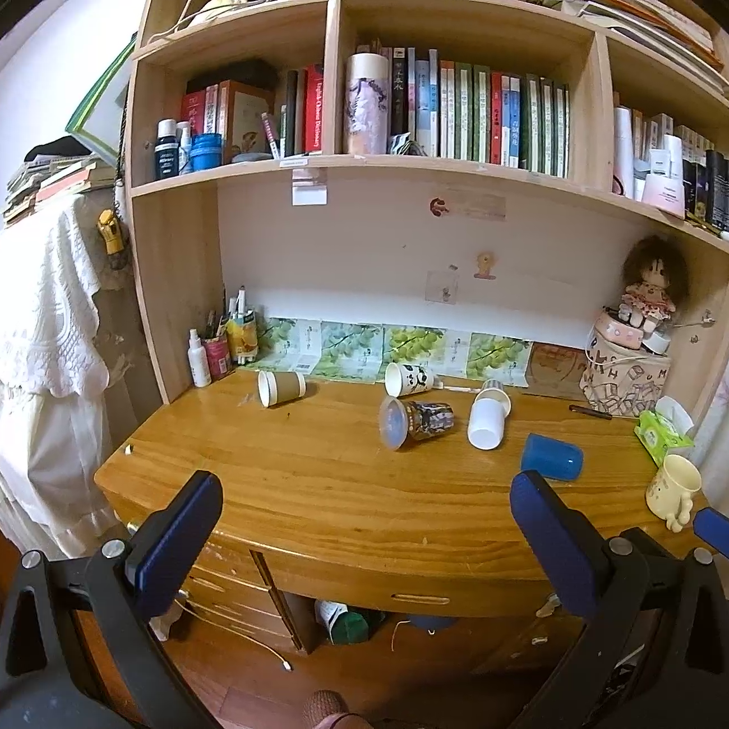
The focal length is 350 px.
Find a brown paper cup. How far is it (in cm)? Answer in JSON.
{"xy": [278, 388], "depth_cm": 64.8}
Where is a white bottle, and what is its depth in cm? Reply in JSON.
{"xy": [194, 353], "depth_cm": 69.1}
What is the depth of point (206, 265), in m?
0.736
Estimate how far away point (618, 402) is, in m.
0.621
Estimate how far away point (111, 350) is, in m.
0.545
